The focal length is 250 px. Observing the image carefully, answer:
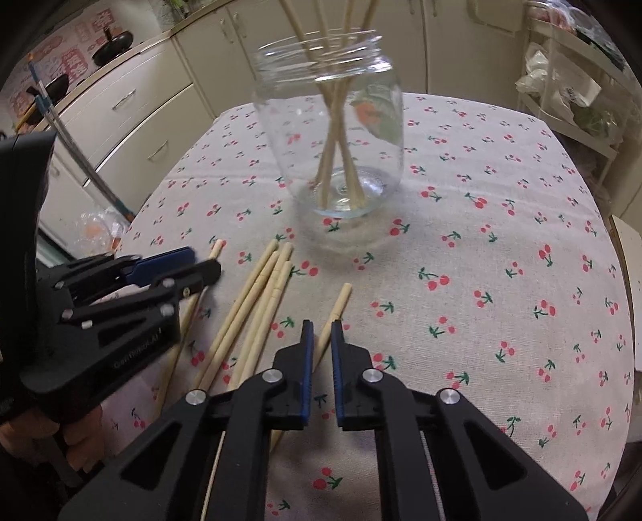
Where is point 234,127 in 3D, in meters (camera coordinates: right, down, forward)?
(-0.125, -0.198, 0.290)

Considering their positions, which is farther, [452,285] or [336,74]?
[452,285]

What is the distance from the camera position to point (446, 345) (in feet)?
0.367

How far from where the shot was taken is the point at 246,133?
0.887 feet

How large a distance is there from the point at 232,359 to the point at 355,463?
3.50 inches

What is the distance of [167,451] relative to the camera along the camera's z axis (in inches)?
1.73

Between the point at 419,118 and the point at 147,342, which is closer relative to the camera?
the point at 147,342

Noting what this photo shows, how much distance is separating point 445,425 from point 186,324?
0.160 m

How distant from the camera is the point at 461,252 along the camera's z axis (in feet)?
0.447

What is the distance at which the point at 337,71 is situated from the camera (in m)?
0.082

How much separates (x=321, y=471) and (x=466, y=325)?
10.6 cm

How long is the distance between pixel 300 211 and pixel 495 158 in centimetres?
18.4

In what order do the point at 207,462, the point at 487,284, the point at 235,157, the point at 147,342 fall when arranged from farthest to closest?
the point at 235,157 > the point at 487,284 > the point at 147,342 > the point at 207,462

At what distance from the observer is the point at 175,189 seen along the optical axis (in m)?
0.240

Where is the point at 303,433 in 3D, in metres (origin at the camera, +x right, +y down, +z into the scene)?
(-0.010, 0.082, 0.104)

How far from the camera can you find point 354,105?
99 millimetres

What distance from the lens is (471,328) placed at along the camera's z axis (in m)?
0.112

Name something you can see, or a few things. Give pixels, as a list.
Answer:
- clear glass jar (337, 132)
